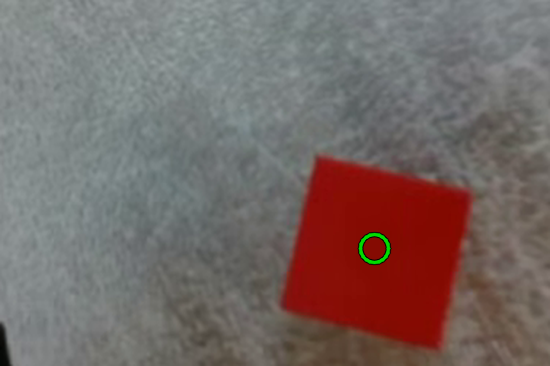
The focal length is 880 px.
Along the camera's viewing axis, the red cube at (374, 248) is 8.3 inches out.
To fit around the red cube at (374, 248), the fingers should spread 1.5 inches.
